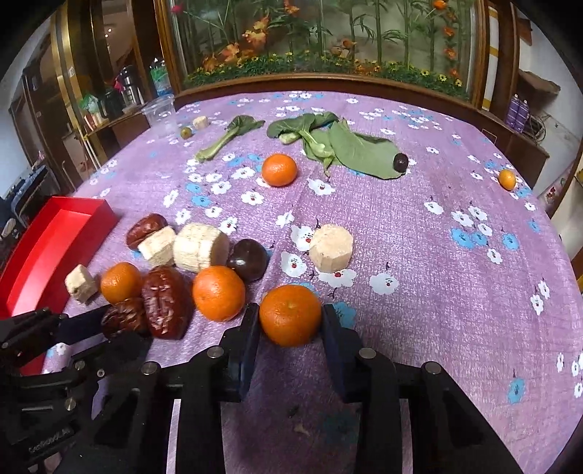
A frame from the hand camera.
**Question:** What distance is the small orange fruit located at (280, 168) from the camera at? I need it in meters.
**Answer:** 0.198 m.

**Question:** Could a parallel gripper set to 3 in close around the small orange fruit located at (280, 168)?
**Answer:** Yes.

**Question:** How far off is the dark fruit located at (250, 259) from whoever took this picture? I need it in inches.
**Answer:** 5.5 in.

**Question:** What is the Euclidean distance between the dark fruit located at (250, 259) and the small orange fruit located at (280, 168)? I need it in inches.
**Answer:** 4.0 in.

